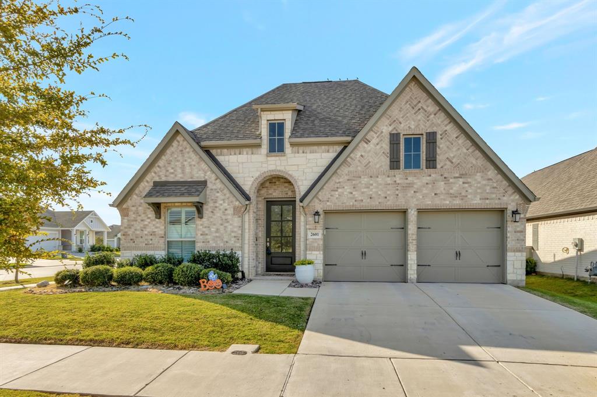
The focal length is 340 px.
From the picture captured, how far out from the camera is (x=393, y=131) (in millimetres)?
12477

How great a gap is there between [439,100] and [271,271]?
9174 millimetres

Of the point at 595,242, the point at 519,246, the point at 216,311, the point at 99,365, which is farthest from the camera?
the point at 595,242

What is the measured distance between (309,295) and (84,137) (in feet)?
23.1

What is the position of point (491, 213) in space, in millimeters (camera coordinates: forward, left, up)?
(12312, -6937, -534)

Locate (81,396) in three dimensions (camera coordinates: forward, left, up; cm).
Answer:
(458, 290, -265)

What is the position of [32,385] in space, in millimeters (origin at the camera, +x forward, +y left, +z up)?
(4922, 3819, -2681)

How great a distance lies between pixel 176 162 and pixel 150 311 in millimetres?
6949

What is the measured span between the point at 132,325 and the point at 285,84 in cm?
1341

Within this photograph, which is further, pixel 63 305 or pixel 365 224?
pixel 365 224

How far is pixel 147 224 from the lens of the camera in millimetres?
13383

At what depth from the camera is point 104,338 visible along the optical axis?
21.8 feet

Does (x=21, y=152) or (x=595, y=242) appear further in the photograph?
(x=595, y=242)

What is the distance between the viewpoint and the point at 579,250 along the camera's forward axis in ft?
48.7

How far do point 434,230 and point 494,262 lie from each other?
2.35m

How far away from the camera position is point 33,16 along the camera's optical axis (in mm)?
4285

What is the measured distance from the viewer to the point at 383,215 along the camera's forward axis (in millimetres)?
12664

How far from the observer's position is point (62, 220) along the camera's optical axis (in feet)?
139

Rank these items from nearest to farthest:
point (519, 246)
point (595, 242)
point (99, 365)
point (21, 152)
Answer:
point (21, 152), point (99, 365), point (519, 246), point (595, 242)

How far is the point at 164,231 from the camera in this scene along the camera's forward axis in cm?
1335

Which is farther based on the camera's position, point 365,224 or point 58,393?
point 365,224

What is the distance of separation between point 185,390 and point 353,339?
3198mm

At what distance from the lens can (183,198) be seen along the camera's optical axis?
12492 mm
